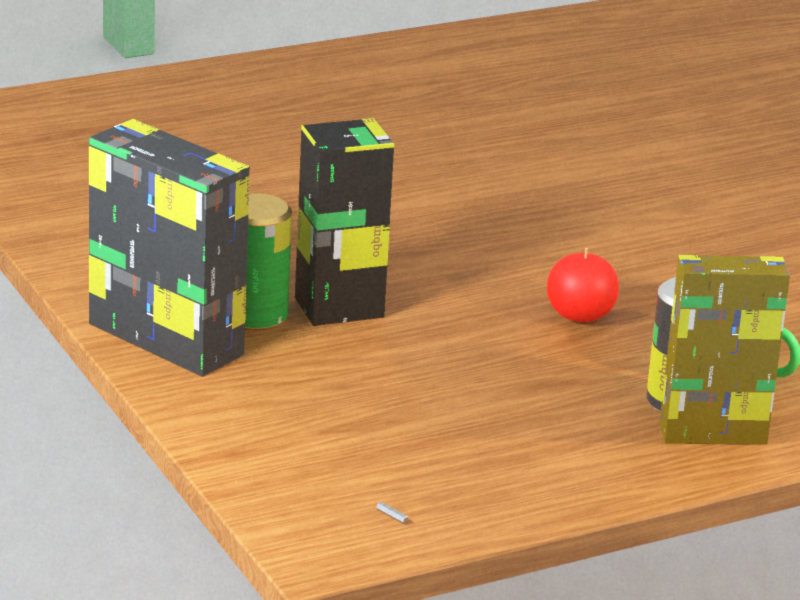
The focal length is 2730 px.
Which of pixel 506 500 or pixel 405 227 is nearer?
pixel 506 500

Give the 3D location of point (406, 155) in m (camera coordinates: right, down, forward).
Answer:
(0.007, -0.163, 3.076)

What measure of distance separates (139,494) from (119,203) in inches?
58.55

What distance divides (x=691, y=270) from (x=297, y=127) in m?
0.78

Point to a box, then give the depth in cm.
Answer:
[723, 349], 250.0 cm

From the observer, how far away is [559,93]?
3254 mm

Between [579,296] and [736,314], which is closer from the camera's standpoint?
[736,314]

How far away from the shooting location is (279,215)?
2.65m

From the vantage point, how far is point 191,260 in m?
2.56

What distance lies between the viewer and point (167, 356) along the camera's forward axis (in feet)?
8.63

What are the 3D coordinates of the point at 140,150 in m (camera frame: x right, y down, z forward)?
(-0.244, -0.141, 2.572)

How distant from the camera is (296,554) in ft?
7.70

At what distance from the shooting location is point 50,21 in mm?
5614

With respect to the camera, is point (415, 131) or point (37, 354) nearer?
point (415, 131)

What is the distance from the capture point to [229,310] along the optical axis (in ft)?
8.55

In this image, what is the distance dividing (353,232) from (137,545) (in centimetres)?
134.7

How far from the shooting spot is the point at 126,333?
2.66m

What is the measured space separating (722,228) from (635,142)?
227 millimetres
